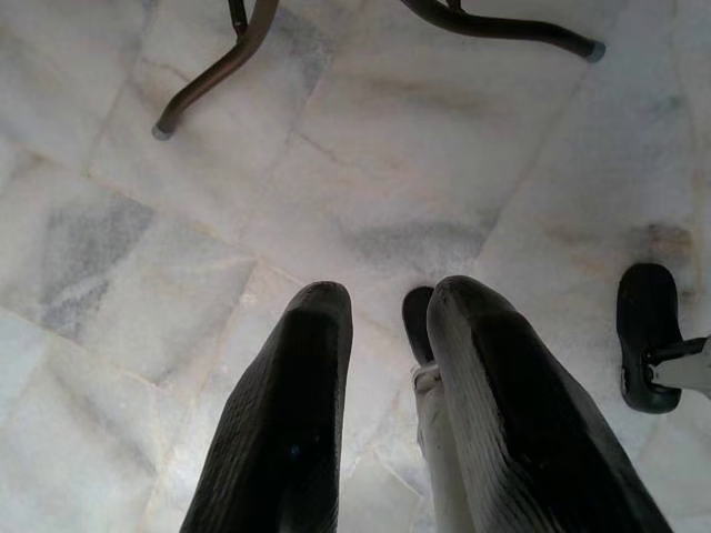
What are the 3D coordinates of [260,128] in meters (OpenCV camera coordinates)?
(-0.151, -0.212, 0.689)

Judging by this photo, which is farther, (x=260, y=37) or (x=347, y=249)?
(x=347, y=249)

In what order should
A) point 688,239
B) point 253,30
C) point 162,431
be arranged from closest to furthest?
1. point 253,30
2. point 688,239
3. point 162,431

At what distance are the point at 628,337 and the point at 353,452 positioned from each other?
1.372ft

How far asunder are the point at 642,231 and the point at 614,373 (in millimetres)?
202

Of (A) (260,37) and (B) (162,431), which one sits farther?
(B) (162,431)

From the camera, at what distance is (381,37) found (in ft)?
2.179

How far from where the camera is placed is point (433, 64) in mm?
655

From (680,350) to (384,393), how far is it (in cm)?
38.8

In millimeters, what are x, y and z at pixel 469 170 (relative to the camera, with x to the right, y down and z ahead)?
(157, -140, 650)

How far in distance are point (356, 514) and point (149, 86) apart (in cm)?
73.5

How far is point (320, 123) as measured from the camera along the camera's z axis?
2.220ft

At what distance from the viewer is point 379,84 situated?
0.665 meters

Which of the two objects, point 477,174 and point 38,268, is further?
point 38,268

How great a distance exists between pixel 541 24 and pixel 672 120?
0.238 m

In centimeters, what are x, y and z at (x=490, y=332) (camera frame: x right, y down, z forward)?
(2.0, 1.0, 7.1)

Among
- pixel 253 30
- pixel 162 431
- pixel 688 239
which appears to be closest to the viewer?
pixel 253 30

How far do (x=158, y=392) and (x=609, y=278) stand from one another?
2.269 feet

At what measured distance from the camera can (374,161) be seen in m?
0.667

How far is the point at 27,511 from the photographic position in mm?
742

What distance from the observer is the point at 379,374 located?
66.4 centimetres

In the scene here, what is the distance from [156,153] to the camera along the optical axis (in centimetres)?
71.4

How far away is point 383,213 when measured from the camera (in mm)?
665
